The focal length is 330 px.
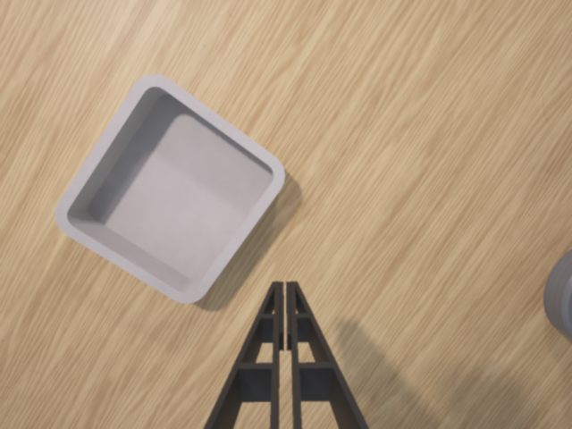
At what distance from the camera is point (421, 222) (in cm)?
25.9

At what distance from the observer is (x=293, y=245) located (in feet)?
0.83

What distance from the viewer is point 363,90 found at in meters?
0.24

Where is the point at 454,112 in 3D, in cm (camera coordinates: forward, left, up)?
(24.6, -12.4, 7.5)

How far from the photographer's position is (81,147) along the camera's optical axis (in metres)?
0.23

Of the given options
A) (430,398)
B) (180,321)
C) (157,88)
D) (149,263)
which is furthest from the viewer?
(430,398)

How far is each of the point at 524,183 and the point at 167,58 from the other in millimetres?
280

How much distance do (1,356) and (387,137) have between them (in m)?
0.33

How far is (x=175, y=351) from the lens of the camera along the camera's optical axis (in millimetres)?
262

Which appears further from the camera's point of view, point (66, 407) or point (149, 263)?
point (66, 407)

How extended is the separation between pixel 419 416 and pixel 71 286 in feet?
1.00

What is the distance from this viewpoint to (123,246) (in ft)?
0.75

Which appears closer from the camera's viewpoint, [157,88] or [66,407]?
[157,88]

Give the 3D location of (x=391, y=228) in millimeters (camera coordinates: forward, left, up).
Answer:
(258, -82, -11)

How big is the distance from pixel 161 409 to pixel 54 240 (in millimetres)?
156

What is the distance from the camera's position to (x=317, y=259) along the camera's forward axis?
25.8 cm

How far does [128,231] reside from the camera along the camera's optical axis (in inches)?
9.41
